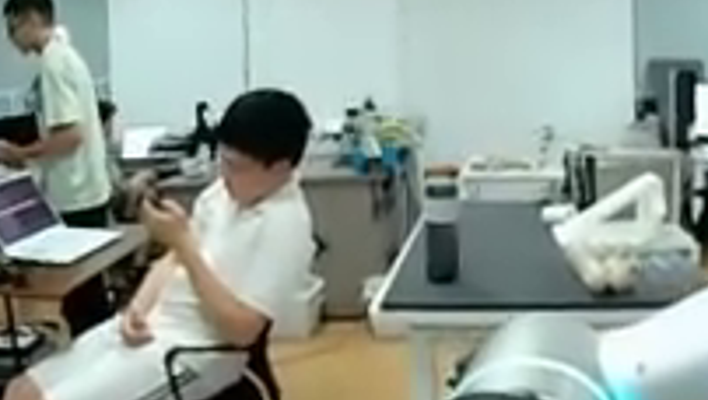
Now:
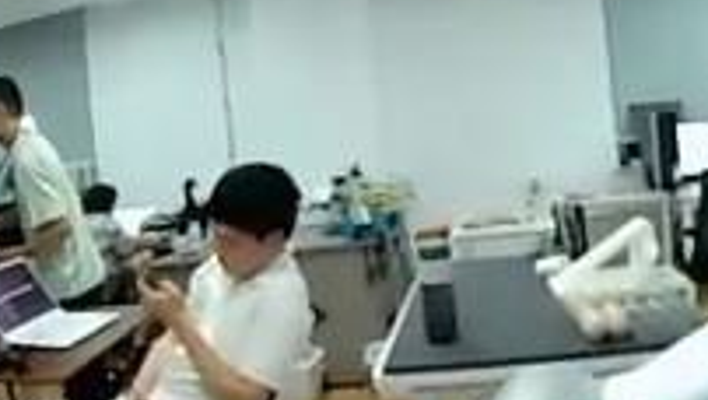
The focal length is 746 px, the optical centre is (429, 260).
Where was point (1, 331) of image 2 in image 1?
[3, 244]
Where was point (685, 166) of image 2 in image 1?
[700, 127]
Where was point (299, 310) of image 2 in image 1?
[302, 240]
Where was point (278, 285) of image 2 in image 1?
[282, 214]
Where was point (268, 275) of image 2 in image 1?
[272, 203]
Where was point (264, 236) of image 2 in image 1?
[272, 164]
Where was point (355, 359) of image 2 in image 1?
[354, 293]
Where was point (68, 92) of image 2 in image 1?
[87, 8]
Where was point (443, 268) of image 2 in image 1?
[449, 207]
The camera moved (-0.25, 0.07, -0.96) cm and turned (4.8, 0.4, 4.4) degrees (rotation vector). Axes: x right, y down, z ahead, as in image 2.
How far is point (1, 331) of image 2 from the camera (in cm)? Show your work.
Same point in image 1: (3, 244)
Lens distortion: too large to triangulate
Depth ≈ 199.6 cm
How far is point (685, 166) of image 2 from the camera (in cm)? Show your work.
Same point in image 1: (700, 127)
Lens distortion: too large to triangulate
Depth ≈ 451.9 cm
